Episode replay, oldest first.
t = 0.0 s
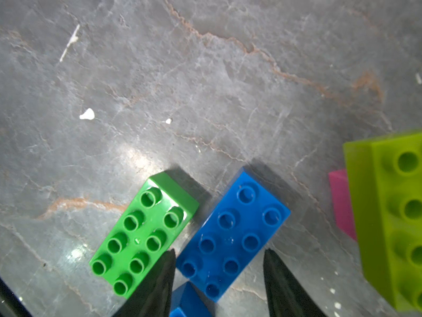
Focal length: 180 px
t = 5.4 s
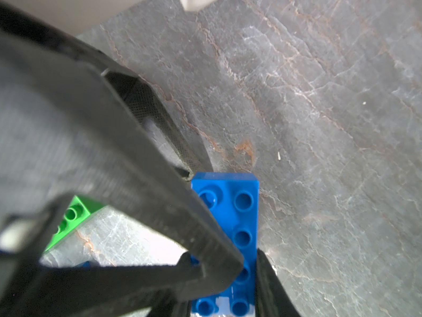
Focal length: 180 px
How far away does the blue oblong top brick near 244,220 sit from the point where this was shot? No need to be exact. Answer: Its depth is about 0.08 meters.
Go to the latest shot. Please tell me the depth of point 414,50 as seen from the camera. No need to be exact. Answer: Around 0.12 meters.
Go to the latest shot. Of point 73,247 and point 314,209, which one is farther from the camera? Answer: Probably point 73,247.
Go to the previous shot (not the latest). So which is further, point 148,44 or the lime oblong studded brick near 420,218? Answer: It would be point 148,44.
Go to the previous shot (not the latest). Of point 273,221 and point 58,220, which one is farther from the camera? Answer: Point 58,220 is further.
